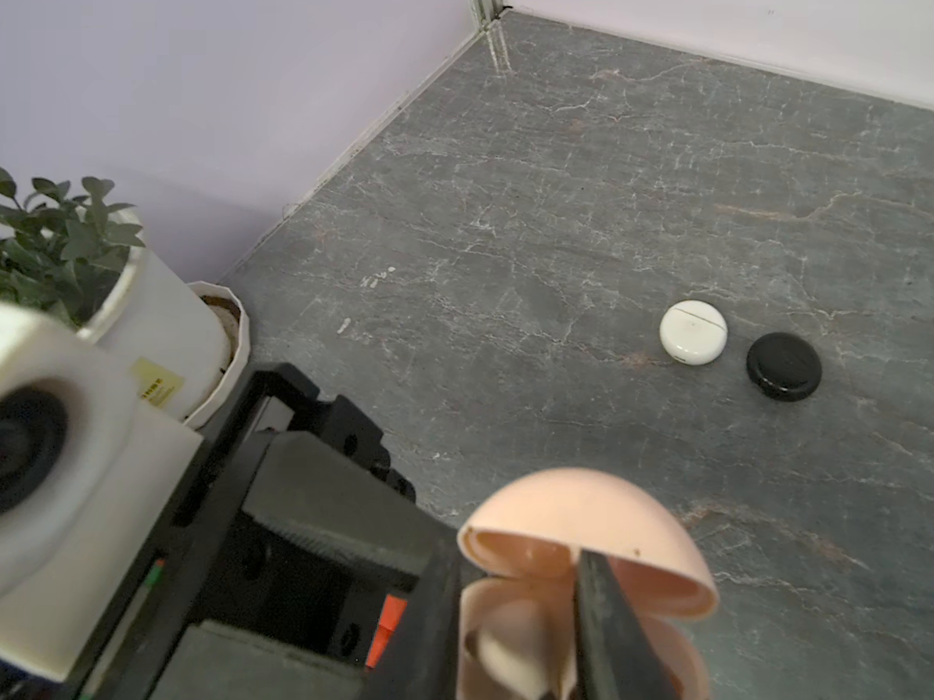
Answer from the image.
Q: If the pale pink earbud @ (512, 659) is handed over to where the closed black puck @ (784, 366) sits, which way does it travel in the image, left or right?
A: right
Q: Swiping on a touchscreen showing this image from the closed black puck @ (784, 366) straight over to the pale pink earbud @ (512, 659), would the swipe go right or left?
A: left
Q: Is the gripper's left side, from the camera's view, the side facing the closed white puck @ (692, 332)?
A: no
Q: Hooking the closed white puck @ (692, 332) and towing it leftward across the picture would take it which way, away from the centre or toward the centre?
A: toward the centre
